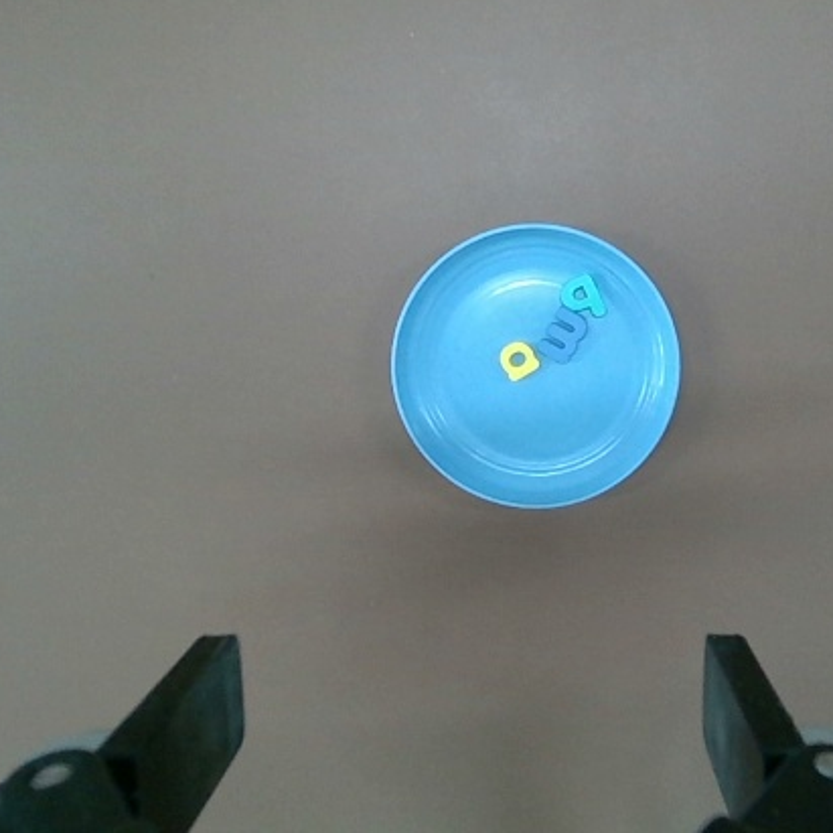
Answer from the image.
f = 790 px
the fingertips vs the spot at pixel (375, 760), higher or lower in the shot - higher
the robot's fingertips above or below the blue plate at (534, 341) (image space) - below
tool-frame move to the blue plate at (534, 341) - right 16 millimeters / up 38 millimeters / forward 394 millimeters
